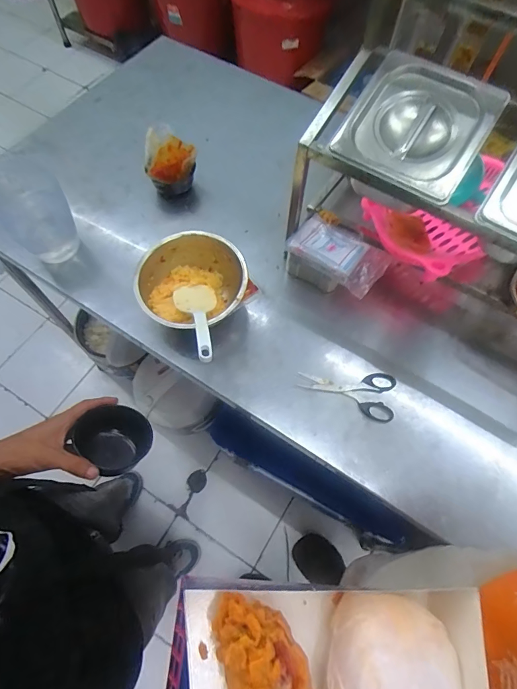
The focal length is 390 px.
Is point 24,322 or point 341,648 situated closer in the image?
point 341,648

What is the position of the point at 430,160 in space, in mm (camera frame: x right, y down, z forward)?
(214, -229, 485)

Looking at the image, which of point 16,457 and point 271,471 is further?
point 271,471

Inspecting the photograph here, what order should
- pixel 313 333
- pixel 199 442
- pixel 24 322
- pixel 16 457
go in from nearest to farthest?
pixel 16 457 → pixel 313 333 → pixel 199 442 → pixel 24 322

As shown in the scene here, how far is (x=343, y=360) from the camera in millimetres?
637

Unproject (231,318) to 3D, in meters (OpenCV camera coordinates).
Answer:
(-0.045, -0.044, 0.658)

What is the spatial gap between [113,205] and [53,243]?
0.499 feet

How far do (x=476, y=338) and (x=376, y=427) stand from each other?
11.66 inches

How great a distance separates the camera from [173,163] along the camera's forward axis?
0.716 metres

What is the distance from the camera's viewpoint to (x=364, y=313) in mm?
733

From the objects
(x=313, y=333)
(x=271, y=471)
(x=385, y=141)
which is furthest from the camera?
(x=271, y=471)

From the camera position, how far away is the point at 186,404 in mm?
1066

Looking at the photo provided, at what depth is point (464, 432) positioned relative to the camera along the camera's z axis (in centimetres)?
58.4

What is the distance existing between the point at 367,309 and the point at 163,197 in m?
0.449

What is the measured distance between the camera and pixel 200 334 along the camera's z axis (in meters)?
0.544

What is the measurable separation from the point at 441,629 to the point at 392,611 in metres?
0.031

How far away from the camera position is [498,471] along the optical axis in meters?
0.557

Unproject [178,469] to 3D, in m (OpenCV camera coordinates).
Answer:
(-0.279, 0.439, 1.363)

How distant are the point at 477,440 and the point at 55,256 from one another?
2.458 ft

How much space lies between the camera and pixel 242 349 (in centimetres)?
63.4

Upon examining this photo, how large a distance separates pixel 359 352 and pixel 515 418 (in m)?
0.275

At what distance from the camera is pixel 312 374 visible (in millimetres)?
615

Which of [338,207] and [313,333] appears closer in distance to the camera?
[313,333]
